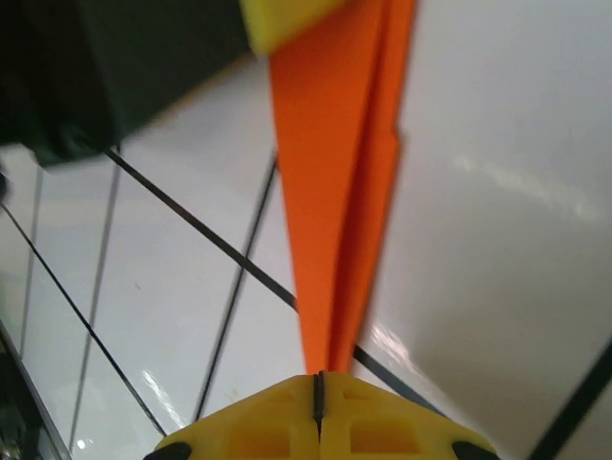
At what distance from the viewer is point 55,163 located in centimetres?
9.6

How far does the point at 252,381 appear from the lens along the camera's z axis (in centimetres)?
14.5

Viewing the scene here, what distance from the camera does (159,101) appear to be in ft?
0.290

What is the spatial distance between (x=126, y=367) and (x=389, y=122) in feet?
0.584

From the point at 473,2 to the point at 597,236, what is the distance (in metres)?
0.056

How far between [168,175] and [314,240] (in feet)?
0.276

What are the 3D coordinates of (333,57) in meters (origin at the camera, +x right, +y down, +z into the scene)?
(0.007, -0.046, 0.113)

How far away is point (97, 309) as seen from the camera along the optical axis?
22.7cm

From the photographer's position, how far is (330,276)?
0.117m

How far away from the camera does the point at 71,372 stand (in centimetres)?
25.6

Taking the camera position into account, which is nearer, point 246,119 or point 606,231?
point 606,231

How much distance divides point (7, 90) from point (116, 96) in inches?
0.95

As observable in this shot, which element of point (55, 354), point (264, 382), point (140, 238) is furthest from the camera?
point (55, 354)

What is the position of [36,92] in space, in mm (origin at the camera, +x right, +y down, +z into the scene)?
(-58, -29, 90)

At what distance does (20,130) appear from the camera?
9.4 cm

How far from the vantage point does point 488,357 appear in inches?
3.67

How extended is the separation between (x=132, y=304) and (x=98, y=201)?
0.195ft

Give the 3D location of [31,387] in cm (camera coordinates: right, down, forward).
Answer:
(-20.7, 11.8, 31.1)

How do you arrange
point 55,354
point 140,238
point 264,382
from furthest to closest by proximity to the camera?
point 55,354, point 140,238, point 264,382

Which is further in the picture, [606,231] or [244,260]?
[244,260]

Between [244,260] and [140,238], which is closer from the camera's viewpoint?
[244,260]

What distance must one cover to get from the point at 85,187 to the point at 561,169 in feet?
0.741

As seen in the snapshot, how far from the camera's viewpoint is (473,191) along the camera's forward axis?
0.310 feet
